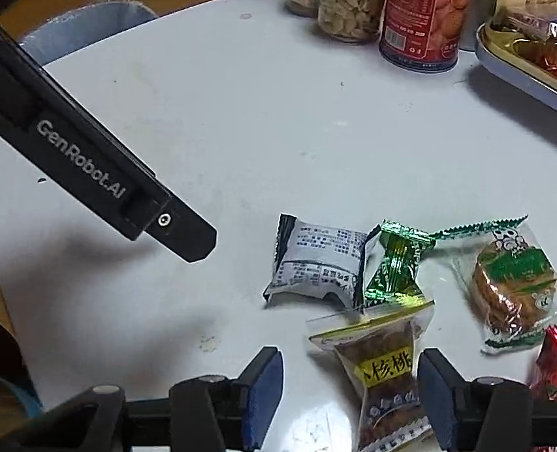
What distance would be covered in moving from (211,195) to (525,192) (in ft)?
0.711

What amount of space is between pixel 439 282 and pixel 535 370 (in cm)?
7.7

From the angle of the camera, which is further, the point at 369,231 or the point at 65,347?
the point at 369,231

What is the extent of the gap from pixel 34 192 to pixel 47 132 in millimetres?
233

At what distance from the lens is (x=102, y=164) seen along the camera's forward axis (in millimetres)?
141

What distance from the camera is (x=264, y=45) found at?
438mm

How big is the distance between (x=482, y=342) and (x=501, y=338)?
13 mm

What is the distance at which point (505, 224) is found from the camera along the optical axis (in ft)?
0.900

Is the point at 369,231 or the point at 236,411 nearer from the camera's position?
the point at 236,411

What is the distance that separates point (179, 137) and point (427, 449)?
269mm

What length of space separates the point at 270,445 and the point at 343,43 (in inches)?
14.28

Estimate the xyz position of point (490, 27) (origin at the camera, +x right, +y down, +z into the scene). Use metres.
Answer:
(0.174, -0.171, 0.362)

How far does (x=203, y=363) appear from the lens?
0.800ft

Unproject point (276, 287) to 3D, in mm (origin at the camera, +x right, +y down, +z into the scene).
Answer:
(-1, 32, 254)

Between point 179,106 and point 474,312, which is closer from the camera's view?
point 474,312

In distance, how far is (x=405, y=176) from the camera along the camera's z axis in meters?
0.324

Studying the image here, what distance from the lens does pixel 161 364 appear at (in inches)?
9.60

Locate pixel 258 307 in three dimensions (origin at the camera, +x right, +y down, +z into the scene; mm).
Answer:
(-11, 44, 264)

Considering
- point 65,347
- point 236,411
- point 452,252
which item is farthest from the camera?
point 452,252

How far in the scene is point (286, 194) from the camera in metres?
0.316

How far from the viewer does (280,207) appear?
309mm

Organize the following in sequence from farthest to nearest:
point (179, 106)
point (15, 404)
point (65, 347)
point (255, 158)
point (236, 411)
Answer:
1. point (179, 106)
2. point (255, 158)
3. point (65, 347)
4. point (15, 404)
5. point (236, 411)

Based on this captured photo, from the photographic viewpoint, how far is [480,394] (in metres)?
0.087
